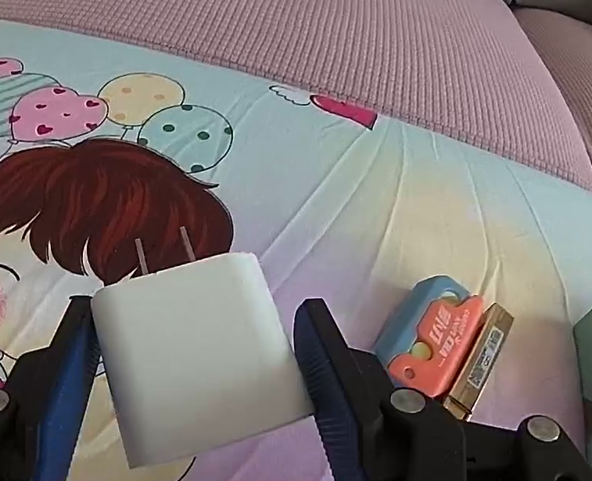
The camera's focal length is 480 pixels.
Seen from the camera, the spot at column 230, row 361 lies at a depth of 9.9 centimetres.
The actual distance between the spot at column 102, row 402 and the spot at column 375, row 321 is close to 13.6 centimetres.
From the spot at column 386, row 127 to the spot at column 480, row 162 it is 7.9 centimetres.
